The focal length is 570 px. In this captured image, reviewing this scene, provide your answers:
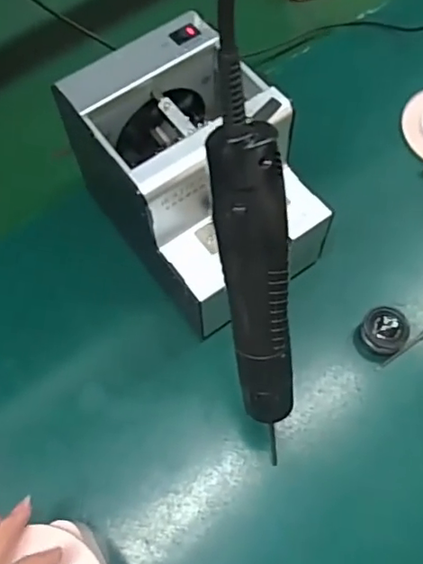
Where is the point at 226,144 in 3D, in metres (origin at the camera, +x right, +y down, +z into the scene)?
(0.007, -0.066, 0.273)

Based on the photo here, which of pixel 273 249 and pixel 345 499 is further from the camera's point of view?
pixel 345 499

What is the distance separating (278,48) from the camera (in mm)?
605

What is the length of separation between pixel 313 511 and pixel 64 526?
207 mm

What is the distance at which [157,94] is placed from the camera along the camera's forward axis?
16.50 inches

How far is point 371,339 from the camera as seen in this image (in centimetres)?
45.8

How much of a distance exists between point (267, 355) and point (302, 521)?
0.650ft

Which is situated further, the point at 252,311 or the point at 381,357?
the point at 381,357

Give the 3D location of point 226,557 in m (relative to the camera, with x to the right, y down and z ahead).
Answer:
(0.011, 0.214, 0.447)

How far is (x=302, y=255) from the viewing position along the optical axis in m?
0.463

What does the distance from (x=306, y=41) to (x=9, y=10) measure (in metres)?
0.375

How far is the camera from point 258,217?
292 millimetres

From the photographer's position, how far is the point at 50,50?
0.626 m

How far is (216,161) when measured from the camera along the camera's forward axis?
0.918 ft

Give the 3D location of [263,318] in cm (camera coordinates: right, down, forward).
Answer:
(3.0, 2.1, 32.9)

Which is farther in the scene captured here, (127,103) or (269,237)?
(127,103)

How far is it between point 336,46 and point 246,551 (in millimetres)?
494

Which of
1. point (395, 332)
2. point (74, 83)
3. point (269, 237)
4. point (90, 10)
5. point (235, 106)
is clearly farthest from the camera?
point (90, 10)

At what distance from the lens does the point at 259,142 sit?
272 millimetres

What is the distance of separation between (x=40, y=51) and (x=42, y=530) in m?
0.498

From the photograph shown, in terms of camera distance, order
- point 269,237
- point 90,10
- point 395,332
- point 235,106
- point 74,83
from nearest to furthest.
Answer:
point 235,106
point 269,237
point 74,83
point 395,332
point 90,10

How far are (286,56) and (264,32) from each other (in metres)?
0.036

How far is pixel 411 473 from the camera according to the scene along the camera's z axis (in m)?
0.478
